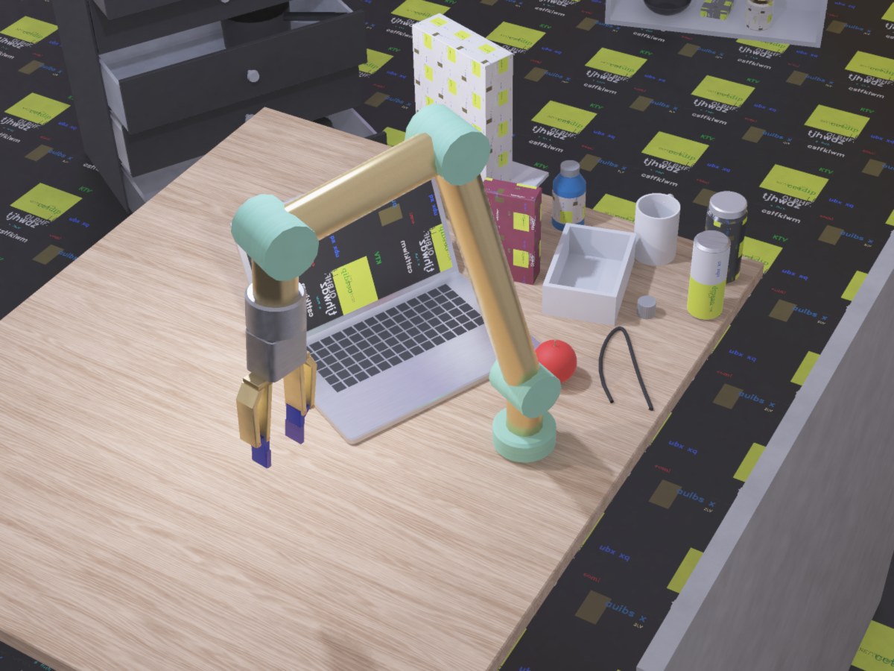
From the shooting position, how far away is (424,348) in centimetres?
216.1

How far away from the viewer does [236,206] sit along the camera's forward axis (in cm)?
246.5

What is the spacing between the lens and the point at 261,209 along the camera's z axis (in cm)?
154.9

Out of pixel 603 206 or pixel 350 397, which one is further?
pixel 603 206

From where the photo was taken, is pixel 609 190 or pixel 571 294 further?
pixel 609 190

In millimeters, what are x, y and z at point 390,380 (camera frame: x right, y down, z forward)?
(-80, 64, 2111)

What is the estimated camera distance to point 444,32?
7.267 feet

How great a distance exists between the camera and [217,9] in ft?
11.070

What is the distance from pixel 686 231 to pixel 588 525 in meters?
1.677

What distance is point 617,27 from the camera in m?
4.214

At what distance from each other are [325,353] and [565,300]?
1.203ft

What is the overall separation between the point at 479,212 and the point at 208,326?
2.247ft

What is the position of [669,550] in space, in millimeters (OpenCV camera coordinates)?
(412, 398, 2738)

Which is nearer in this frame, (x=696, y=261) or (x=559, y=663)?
(x=696, y=261)

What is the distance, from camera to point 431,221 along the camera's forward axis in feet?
7.398

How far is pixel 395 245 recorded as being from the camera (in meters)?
2.231

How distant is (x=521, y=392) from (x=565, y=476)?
0.144 meters
